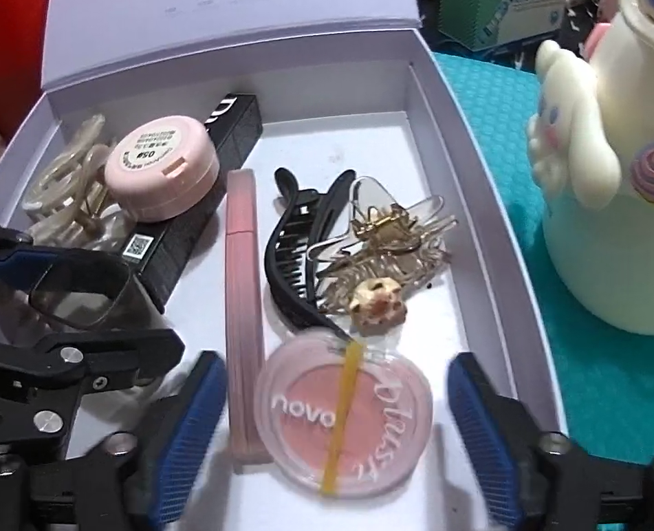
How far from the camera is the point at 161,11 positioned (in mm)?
189

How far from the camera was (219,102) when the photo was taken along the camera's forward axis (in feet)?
0.725

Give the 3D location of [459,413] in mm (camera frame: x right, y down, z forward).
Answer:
(36, 40, 106)

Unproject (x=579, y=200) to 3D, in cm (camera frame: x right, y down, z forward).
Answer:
(6.6, -1.6, 9.6)

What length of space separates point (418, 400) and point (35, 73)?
288 mm

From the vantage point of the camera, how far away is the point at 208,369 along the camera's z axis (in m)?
0.110

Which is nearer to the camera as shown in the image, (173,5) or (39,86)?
(173,5)

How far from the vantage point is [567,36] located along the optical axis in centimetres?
30.6

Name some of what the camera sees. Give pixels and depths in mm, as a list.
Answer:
- pink blush compact (343, 416): 120 mm
- pink round compact (161, 168): 152 mm
- open lilac box (491, 217): 128 mm
- pink tube (243, 299): 164 mm
- black hair clip (295, 251): 166 mm

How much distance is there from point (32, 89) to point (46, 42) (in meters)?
0.038

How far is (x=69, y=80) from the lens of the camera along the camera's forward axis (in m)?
0.197

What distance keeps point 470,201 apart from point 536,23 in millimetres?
244

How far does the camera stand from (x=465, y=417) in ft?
0.331

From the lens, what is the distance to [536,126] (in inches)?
5.26

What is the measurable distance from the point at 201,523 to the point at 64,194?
156 millimetres

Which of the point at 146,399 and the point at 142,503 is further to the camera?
the point at 146,399

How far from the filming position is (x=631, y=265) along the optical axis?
0.378 feet

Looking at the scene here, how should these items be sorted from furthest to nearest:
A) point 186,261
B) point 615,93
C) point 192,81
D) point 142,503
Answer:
point 192,81 > point 186,261 > point 615,93 > point 142,503
